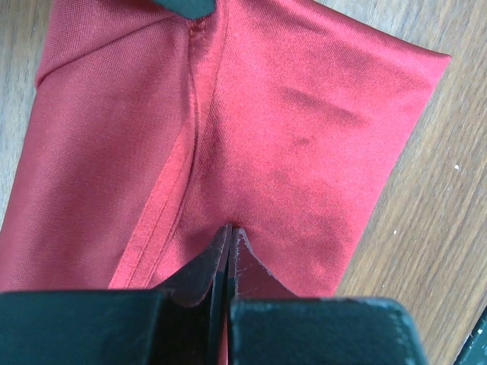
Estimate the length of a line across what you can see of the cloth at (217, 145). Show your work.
Actual size ~ 17.4 cm
Opposite edges: (24, 142), (401, 149)
Size in pixels = sqrt((401 - 24)**2 + (149 - 142)**2) = 377 px
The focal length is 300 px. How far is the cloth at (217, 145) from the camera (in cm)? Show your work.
Distance = focal length * actual size / size in pixels = 300 * 17.4 / 377 = 13.8 cm
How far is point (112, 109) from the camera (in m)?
0.124
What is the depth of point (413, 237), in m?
0.172
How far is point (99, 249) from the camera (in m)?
0.138
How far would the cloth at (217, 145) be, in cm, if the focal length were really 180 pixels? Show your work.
Distance = focal length * actual size / size in pixels = 180 * 17.4 / 377 = 8.3 cm
